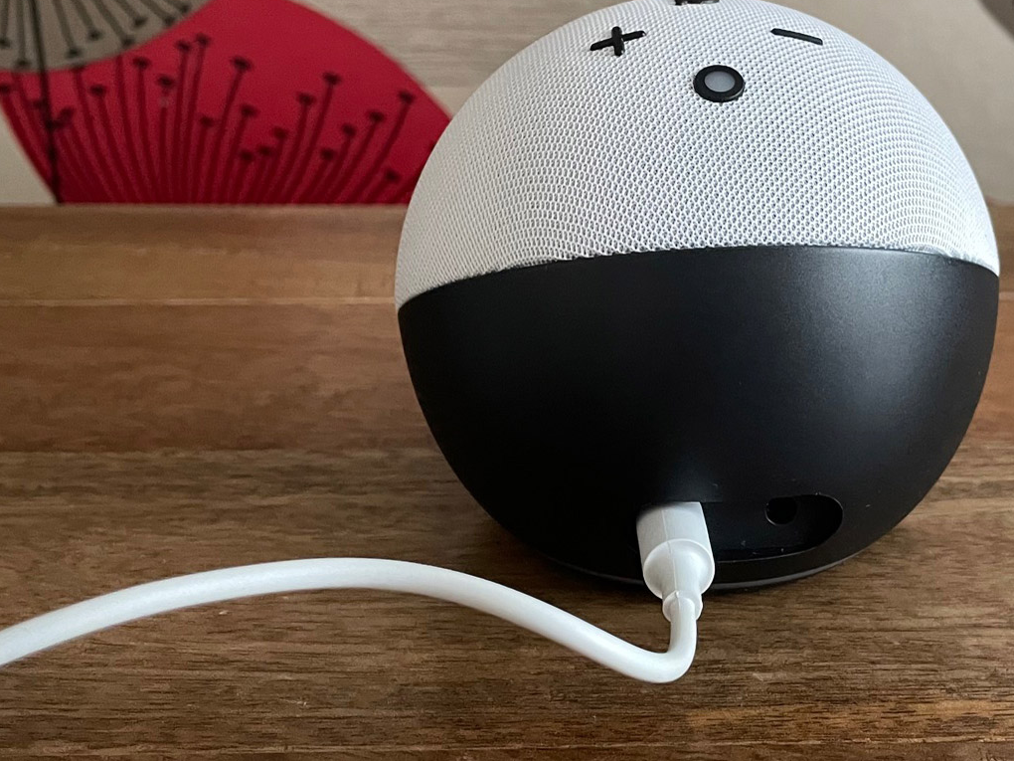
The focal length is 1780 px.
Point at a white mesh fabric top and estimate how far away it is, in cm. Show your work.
Position in the image: (686, 147)
Endpoints: (426, 165), (950, 134)
Size in pixels = sqrt((950 - 426)^2 + (165 - 134)^2) = 525 px
Physical size: about 8.8 cm
Distance from the camera = focal length * physical size / size in pixels = 1780 * 8.8 / 525 = 29.8 cm
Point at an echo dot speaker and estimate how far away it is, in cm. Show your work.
Position in the image: (700, 286)
Endpoints: (400, 251), (990, 322)
Size in pixels = sqrt((990 - 400)^2 + (322 - 251)^2) = 594 px
Physical size: about 9.9 cm
Distance from the camera = focal length * physical size / size in pixels = 1780 * 9.9 / 594 = 29.7 cm
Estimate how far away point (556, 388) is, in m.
0.292
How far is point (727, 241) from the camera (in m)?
0.284
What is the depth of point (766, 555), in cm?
31.8
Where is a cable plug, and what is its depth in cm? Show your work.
Position in the image: (676, 557)
Endpoints: (668, 504), (689, 620)
Size in pixels = sqrt((689 - 668)^2 + (620 - 504)^2) = 118 px
Physical size: about 2.0 cm
Distance from the camera = focal length * physical size / size in pixels = 1780 * 2.0 / 118 = 30.2 cm
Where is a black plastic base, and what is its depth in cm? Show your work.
Position in the image: (704, 395)
Endpoints: (422, 404), (981, 386)
Size in pixels = sqrt((981 - 422)^2 + (404 - 386)^2) = 559 px
Physical size: about 9.3 cm
Distance from the camera = focal length * physical size / size in pixels = 1780 * 9.3 / 559 = 29.6 cm
